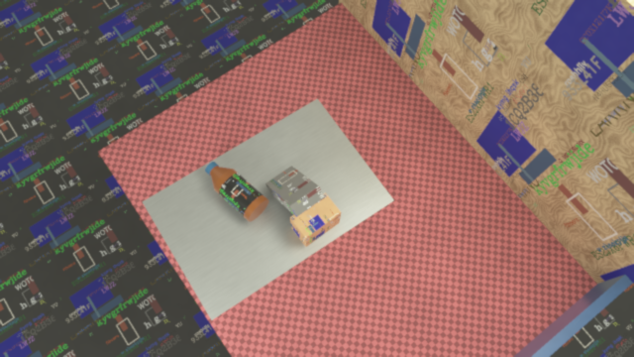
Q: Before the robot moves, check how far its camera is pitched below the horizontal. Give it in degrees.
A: Approximately 70 deg.
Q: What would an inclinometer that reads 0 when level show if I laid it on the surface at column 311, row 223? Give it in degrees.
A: Approximately 0 deg.
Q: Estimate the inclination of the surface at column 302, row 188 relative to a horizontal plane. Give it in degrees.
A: Approximately 41 deg.
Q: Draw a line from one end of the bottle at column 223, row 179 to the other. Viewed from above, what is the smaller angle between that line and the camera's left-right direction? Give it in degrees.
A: Approximately 42 deg.
